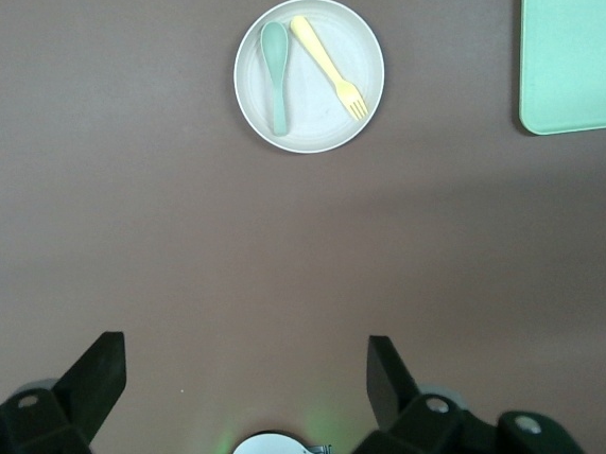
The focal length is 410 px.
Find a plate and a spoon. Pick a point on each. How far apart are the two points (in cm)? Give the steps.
Plate: at (323, 125), depth ≈ 58.0 cm
Spoon: at (273, 35), depth ≈ 54.0 cm
Offset in the image plane ≈ 13.2 cm
Depth offset = 58.0 - 54.0 = 4.0 cm
Straight-line distance = √(offset in the image plane² + depth offset²) = √(13.2² + 4.0²) = 13.8 cm
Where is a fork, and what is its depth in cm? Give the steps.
Location: (348, 93)
Edge pixels: (294, 18), (364, 117)
Size in pixels = √((364 - 294)² + (117 - 18)²) = 121 px
Actual size ≈ 16.1 cm
Distance from the camera = focal length × actual size / size in pixels = 410 × 16.1 / 121 = 54.6 cm
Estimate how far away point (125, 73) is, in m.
0.573
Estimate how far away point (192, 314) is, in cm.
65.5
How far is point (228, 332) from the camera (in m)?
0.661
